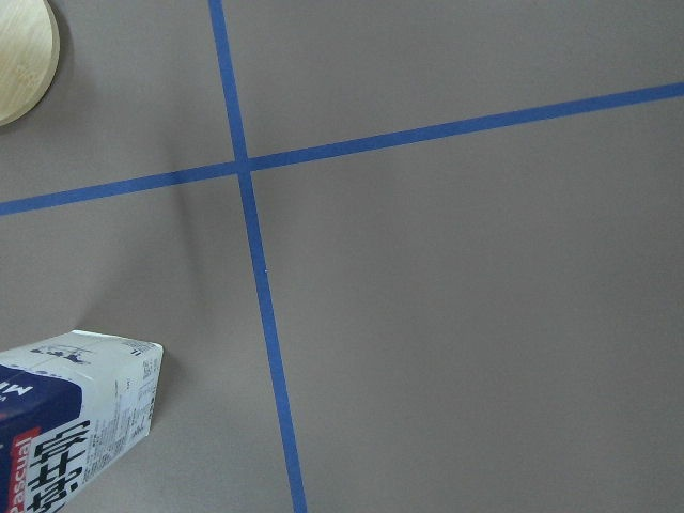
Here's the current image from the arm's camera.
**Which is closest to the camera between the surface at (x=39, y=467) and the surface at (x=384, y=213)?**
Going with the surface at (x=39, y=467).

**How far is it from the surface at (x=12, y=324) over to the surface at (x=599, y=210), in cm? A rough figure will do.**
46 cm or so.

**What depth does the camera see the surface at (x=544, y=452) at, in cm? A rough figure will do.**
About 38 cm from the camera.

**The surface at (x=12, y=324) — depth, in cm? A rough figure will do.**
Its depth is about 39 cm.

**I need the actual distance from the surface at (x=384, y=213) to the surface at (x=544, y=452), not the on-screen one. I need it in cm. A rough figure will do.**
Close to 22 cm.

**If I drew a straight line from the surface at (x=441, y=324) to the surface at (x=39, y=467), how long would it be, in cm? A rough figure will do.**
Looks like 27 cm.

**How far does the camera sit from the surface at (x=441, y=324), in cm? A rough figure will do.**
It's roughly 38 cm from the lens.

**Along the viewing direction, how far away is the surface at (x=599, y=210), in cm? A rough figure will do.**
I'd estimate 37 cm.

